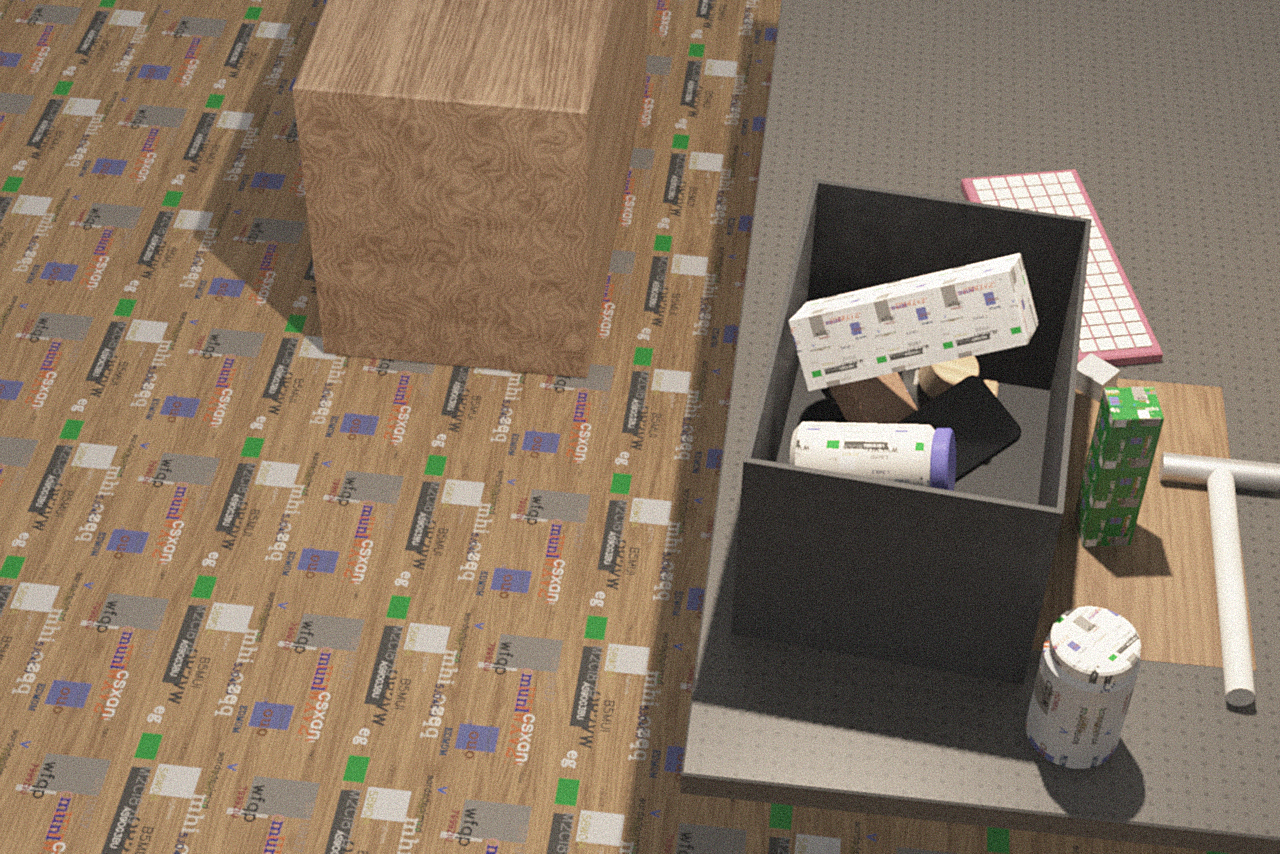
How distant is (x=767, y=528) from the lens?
1802 mm

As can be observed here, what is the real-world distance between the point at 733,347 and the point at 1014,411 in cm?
120.0

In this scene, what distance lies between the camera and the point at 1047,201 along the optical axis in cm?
232.1

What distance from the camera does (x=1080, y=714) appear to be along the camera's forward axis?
69.04 inches

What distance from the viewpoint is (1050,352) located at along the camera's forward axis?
6.881ft

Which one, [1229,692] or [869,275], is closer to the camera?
[1229,692]

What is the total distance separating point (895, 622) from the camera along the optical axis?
1851mm

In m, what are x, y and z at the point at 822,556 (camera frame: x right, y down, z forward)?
(0.154, 0.109, 1.812)

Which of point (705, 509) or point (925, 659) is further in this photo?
point (705, 509)

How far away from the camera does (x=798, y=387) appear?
212.9 cm

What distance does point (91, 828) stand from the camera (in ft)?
8.68

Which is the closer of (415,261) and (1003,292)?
(1003,292)

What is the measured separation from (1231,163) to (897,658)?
2.760 feet

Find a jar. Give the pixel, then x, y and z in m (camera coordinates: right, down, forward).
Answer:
(1083, 687), at (0.358, 0.210, 1.733)

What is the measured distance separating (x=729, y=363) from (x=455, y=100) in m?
0.63

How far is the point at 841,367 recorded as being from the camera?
185.9 centimetres

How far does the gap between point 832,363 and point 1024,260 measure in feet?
0.90

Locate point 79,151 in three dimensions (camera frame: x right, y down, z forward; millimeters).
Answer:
(-940, -462, 3599)
